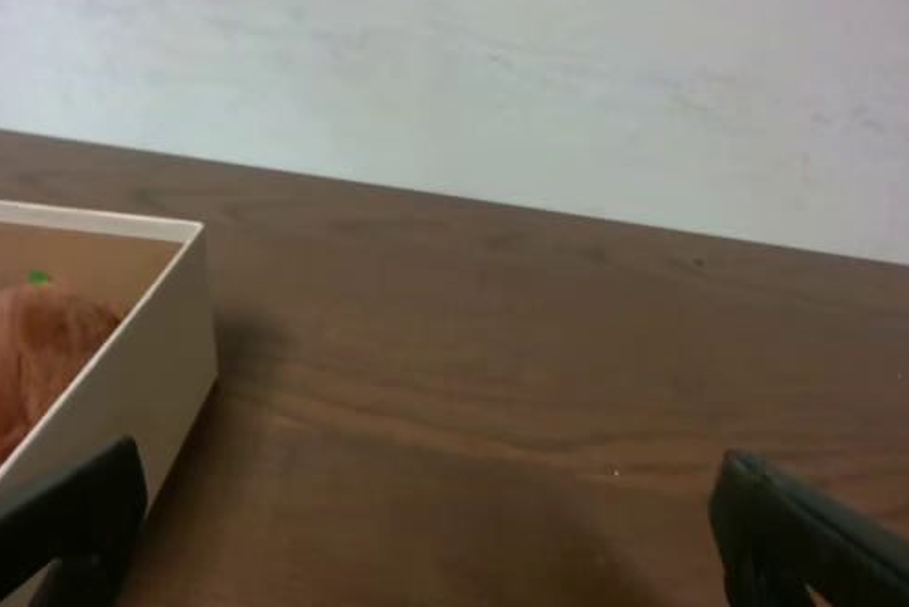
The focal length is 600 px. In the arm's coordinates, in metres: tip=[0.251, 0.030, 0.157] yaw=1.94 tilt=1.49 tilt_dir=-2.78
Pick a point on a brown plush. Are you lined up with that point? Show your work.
Brown plush: at (28, 340)
Going straight down, the gripper lands: below the picture
Offset right in the picture ~ -0.150 m
Offset up in the picture ~ 0.119 m
Picture right, in the arm's axes = (cos(yaw), sin(yaw)) = (cos(1.94), sin(1.94)) = (-0.361, 0.933)
Picture up, in the arm's axes = (-sin(yaw), cos(yaw)) = (-0.933, -0.361)
Move = offset right * picture right + offset up * picture up = -0.150 * (-0.361, 0.933) + 0.119 * (-0.933, -0.361) = (-0.057, -0.183) m
Goal = tip + move = (0.251, 0.030) + (-0.057, -0.183) = (0.194, -0.153) m
Distance to move = sqrt((-0.057)**2 + (-0.183)**2) = 0.192 m
Lined up (within 0.02 m)? 0.192 >= 0.02, so no
